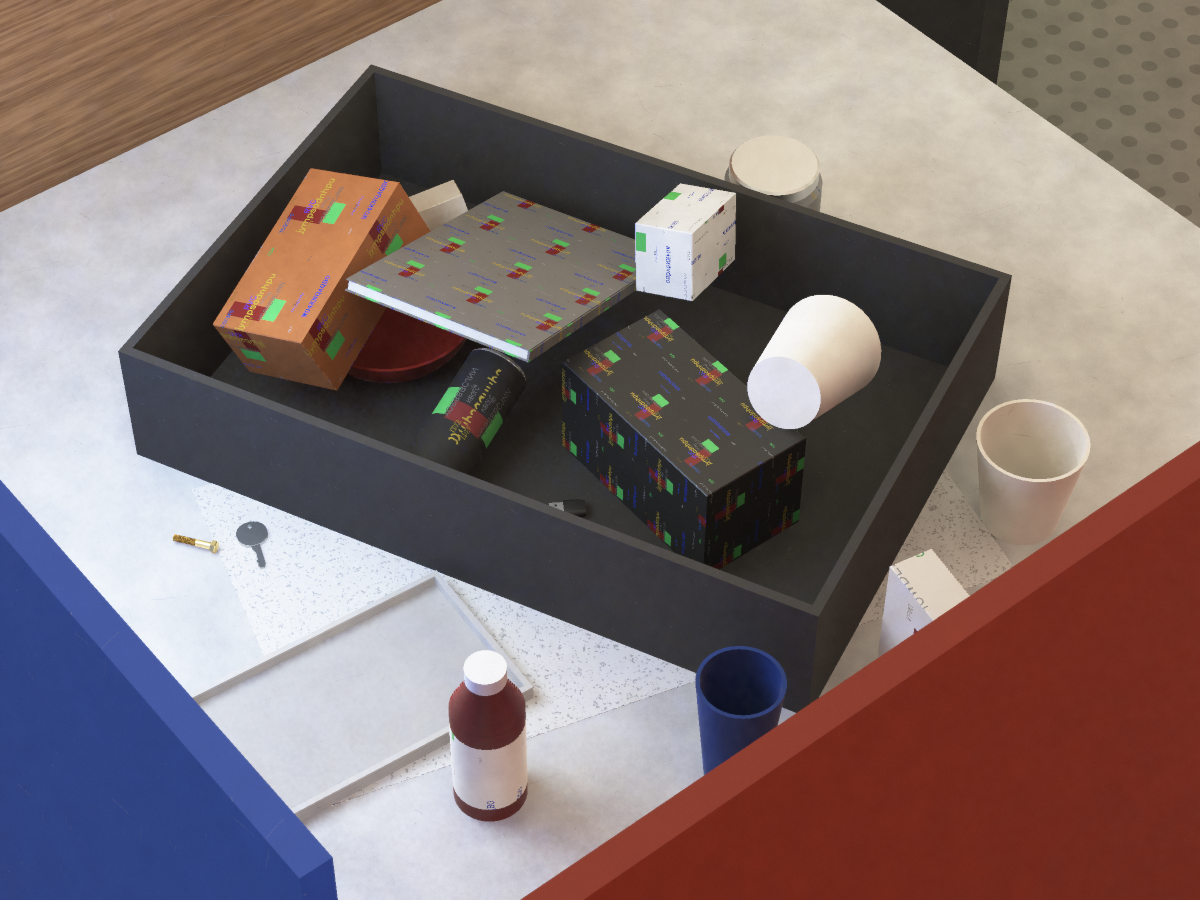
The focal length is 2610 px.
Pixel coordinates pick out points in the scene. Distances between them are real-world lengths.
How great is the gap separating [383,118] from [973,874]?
98.1cm

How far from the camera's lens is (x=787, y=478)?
204.2 centimetres

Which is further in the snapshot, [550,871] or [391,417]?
[391,417]

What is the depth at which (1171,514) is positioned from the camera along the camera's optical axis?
1514 millimetres

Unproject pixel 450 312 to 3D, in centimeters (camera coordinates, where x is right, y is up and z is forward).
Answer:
(-11.7, 10.7, 203.7)

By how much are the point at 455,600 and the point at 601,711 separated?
0.15m

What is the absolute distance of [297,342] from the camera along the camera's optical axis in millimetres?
2055

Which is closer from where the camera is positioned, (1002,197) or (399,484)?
(399,484)

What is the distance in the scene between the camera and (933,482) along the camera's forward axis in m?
2.11

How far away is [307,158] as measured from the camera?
223.1 centimetres

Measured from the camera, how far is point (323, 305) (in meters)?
2.07

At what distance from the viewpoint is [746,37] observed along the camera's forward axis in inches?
99.29

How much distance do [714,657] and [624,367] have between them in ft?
1.00

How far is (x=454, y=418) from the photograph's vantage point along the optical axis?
208.2cm

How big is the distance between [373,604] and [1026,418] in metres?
0.54

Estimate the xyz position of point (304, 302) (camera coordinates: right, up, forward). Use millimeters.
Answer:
(-235, 117, 2078)

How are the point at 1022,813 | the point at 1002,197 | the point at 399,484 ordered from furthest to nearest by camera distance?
the point at 1002,197
the point at 399,484
the point at 1022,813

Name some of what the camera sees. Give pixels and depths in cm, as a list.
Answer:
- box (309, 273): 209.5 cm
